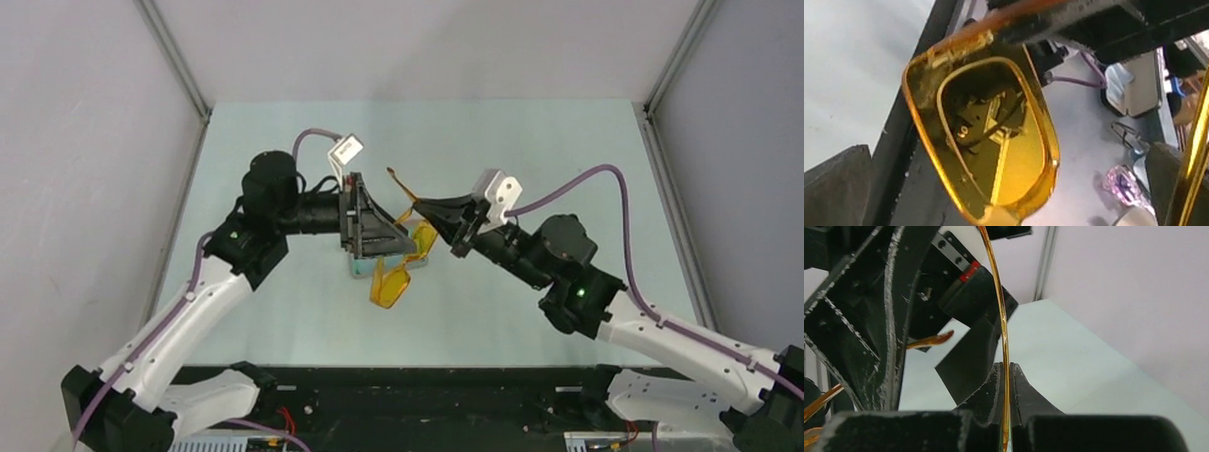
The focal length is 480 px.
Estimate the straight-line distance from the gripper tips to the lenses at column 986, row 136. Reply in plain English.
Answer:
That's about 0.8 cm.
